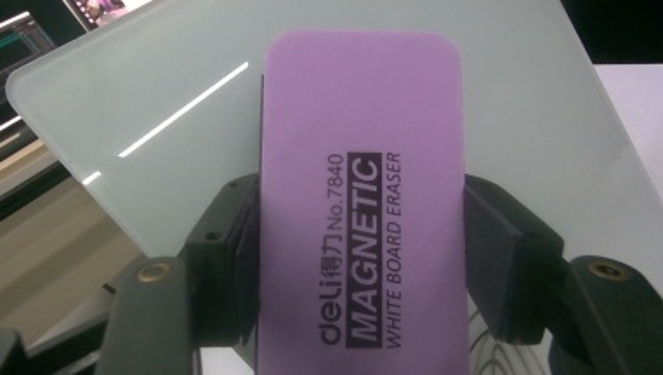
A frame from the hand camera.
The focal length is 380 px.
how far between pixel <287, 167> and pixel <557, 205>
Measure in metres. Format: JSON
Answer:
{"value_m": 0.152}
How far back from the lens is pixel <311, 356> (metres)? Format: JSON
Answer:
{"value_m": 0.082}
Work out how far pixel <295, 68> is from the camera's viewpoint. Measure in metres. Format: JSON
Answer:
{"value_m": 0.087}
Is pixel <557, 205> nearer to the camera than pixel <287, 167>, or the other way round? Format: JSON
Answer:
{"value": "pixel <287, 167>"}
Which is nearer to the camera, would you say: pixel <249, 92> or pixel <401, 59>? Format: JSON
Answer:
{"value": "pixel <401, 59>"}
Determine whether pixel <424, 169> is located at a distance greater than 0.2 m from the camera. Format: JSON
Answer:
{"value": false}
